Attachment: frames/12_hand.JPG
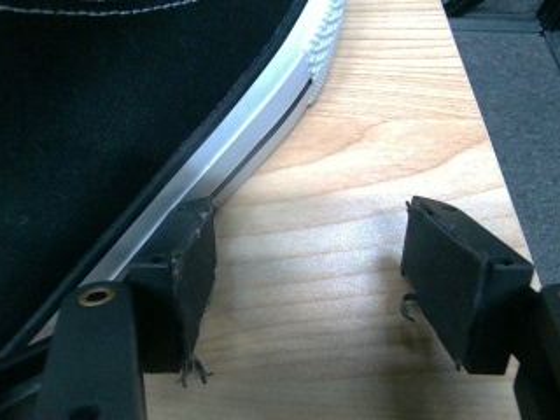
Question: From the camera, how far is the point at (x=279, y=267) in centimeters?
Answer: 11.0 centimetres

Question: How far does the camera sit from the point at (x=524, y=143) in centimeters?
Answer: 92.5 centimetres

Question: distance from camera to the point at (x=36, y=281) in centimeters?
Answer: 7.8 centimetres

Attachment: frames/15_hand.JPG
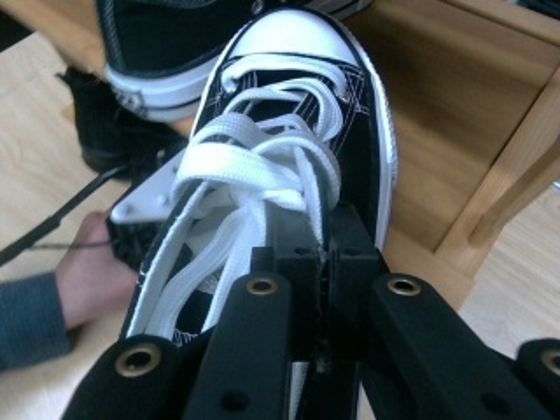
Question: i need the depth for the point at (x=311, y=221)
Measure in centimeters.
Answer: 9.8 centimetres

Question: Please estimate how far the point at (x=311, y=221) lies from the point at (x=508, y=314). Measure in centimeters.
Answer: 34.4 centimetres

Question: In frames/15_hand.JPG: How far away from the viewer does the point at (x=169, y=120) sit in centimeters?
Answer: 22.2 centimetres

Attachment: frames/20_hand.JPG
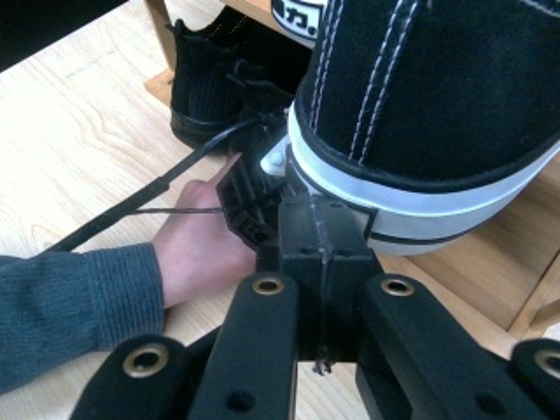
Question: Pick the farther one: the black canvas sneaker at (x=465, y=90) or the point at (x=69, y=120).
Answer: the point at (x=69, y=120)

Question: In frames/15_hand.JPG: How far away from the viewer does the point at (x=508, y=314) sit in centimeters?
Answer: 35.8 centimetres

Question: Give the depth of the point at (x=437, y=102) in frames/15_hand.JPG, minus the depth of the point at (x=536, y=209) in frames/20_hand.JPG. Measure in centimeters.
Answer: -11.0 centimetres

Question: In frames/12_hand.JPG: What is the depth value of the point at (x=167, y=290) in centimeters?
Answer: 6.6 centimetres

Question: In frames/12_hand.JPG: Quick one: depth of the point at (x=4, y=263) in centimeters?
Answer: 8.5 centimetres

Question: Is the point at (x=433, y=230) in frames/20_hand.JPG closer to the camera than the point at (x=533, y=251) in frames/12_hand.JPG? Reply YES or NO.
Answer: YES

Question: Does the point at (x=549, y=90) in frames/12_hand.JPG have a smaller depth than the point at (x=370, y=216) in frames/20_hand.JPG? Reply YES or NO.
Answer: NO

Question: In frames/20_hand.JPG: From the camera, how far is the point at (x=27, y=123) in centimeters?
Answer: 44.1 centimetres

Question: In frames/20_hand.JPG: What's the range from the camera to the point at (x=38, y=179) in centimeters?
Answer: 39.8 centimetres

